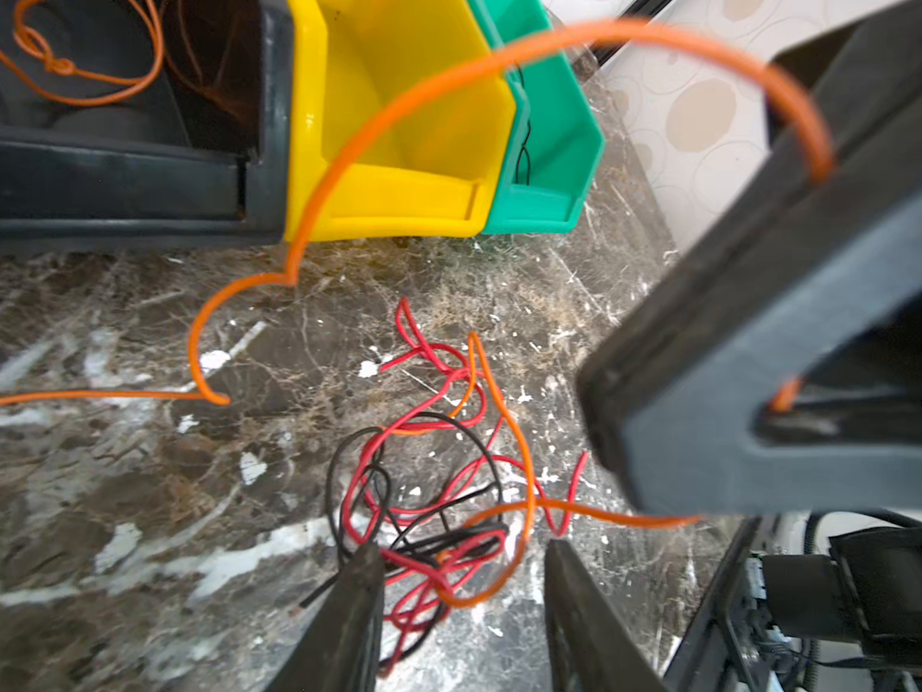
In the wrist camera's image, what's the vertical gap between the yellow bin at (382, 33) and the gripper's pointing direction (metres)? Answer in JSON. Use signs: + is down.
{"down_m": -0.134}
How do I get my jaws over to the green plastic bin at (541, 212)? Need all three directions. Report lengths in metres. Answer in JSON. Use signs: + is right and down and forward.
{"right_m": 0.059, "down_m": -0.035, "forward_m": 0.227}
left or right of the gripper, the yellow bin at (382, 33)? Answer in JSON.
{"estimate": "left"}
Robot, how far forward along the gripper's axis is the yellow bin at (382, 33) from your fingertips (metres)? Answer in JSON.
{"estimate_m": 0.239}
